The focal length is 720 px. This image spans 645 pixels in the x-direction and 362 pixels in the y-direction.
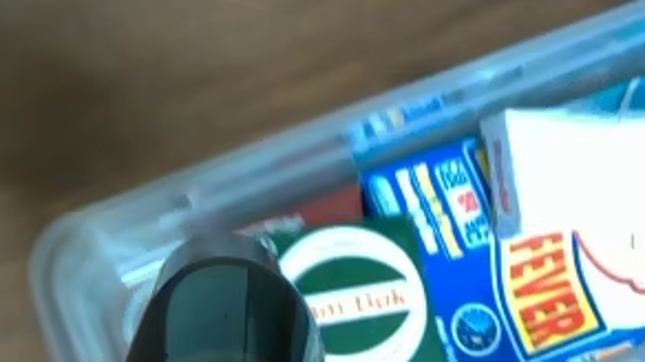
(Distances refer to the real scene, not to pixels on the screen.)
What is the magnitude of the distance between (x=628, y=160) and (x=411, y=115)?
83 millimetres

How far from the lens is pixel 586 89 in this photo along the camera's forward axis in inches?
13.48

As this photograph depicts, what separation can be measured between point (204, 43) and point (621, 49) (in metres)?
0.18

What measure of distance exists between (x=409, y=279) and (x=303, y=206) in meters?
0.06

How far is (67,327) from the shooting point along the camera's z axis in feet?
0.97

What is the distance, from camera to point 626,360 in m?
0.32

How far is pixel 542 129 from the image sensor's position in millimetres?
299

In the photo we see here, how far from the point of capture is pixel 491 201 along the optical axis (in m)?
0.31

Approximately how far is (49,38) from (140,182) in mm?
83

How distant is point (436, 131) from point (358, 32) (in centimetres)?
7.5

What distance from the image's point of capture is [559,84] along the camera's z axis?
1.108 feet

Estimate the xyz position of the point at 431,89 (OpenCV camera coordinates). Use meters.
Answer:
(0.046, -0.039, 0.336)

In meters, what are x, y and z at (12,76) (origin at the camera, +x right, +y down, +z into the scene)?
(-0.145, -0.050, 0.323)

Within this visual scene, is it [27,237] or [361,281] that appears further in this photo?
[27,237]

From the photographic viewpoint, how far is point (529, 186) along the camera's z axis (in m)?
0.29

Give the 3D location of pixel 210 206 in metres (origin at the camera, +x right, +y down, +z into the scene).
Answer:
(-0.050, 0.011, 0.311)

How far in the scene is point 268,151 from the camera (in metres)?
0.31

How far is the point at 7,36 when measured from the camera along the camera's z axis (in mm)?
328

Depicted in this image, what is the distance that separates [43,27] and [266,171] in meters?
0.13
